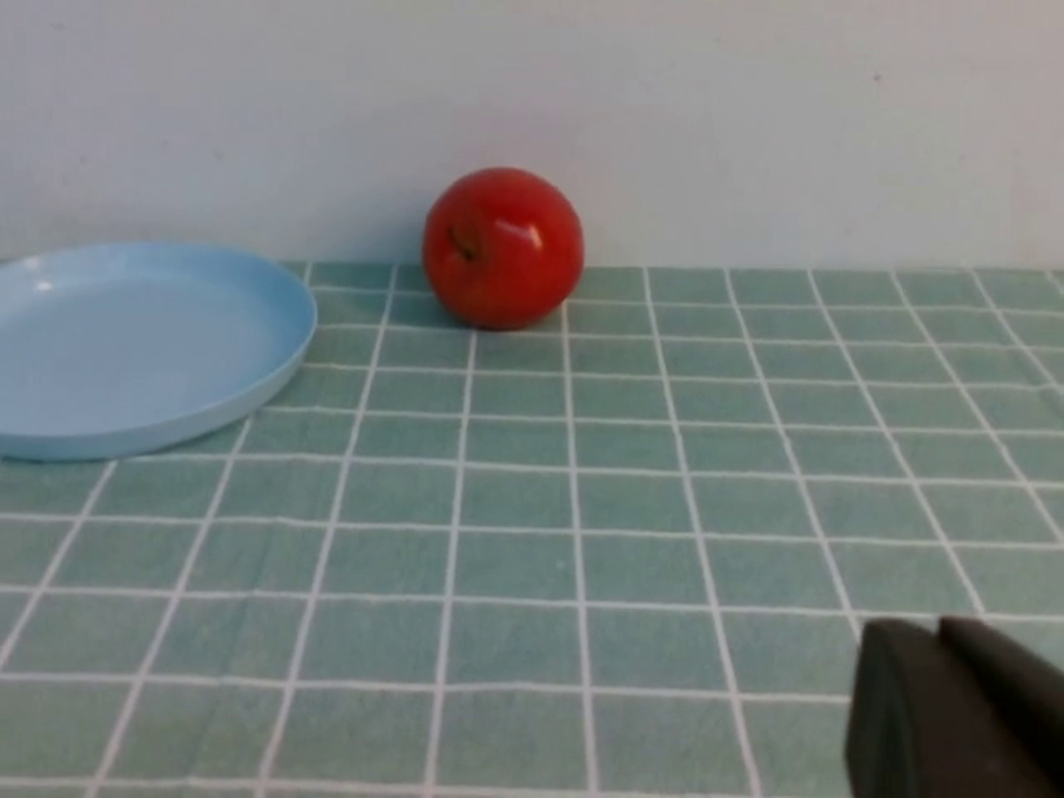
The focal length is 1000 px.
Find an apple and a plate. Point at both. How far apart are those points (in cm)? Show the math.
Apple: pixel (502, 248), depth: about 45.4 cm
Plate: pixel (135, 341), depth: about 46.1 cm
Gap in the image plane: about 17.3 cm
Depth gap = 46.1 - 45.4 = 0.7 cm
Total distance = sqrt(gap in the image plane^2 + depth gap^2) = sqrt(17.3^2 + 0.7^2) = 17.3 cm
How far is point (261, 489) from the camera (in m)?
0.386
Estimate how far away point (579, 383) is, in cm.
45.5
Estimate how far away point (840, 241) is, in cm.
55.2
